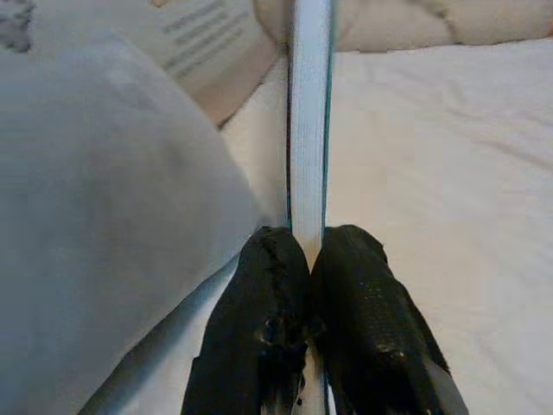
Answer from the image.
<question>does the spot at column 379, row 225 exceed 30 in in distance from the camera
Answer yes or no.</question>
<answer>No.</answer>
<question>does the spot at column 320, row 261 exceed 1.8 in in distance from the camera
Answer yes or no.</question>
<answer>Yes.</answer>
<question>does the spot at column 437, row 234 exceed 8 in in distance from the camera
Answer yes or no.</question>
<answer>Yes.</answer>
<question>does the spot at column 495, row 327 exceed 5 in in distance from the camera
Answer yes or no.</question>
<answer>Yes.</answer>
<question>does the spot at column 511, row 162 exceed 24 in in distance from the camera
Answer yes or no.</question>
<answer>No.</answer>
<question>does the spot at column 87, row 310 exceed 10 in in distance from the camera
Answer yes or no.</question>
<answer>No.</answer>
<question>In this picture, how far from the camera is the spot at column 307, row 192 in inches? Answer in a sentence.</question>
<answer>From the viewpoint of this photo, the spot at column 307, row 192 is 3 in away.</answer>
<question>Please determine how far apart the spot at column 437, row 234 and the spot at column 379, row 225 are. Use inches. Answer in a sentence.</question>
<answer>Between the spot at column 437, row 234 and the spot at column 379, row 225, the distance is 2 in.</answer>
